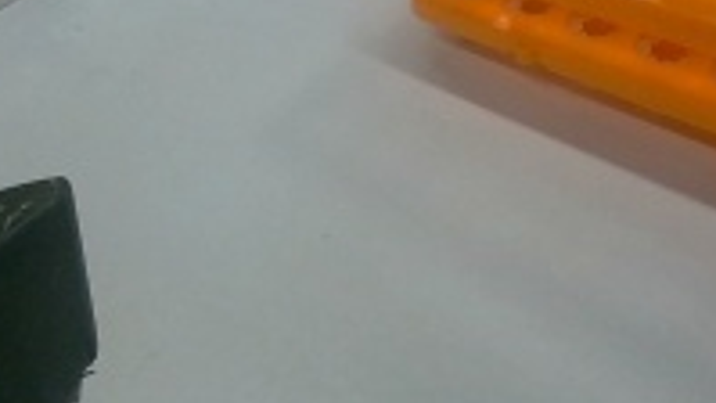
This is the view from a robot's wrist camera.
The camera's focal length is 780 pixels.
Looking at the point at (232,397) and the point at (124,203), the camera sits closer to the point at (232,397).
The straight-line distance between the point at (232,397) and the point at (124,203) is 80mm.
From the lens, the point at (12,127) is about 273mm away.
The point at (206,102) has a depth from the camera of 263mm.
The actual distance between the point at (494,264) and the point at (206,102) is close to 118mm.
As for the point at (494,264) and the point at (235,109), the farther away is the point at (235,109).
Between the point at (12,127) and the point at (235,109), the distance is 78mm.
